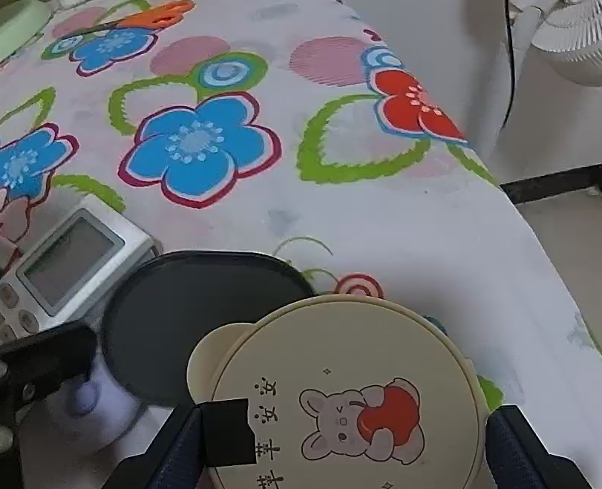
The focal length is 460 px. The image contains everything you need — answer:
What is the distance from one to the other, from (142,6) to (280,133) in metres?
0.257

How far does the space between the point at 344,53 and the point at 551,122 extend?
32.73 inches

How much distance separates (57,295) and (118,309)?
0.089 feet

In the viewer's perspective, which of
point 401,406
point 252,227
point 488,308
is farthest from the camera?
point 252,227

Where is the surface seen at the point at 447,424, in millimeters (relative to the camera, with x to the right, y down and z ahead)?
(36, 45, 104)

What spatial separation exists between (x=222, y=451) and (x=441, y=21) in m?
0.703

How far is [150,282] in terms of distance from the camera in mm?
152

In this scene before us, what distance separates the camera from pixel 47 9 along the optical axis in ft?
1.301

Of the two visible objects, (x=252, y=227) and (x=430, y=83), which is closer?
(x=252, y=227)

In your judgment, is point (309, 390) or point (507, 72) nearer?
point (309, 390)

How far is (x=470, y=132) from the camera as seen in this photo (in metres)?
0.839

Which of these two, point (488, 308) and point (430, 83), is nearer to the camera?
point (488, 308)

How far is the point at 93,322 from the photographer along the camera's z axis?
0.492 feet

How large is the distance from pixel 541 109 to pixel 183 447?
99.0 cm

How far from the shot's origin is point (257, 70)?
25.9cm

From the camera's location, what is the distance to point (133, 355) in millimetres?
136

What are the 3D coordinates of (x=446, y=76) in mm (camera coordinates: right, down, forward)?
(242, -295, 722)

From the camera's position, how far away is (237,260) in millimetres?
154

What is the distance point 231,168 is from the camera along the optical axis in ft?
0.677

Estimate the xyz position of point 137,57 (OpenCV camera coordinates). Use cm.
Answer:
(-11.6, -13.3, 29.0)

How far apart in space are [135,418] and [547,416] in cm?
13.5

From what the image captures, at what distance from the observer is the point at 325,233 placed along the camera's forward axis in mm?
179

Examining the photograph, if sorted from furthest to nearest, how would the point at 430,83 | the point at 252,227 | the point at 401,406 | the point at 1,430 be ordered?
the point at 430,83 > the point at 252,227 > the point at 401,406 > the point at 1,430
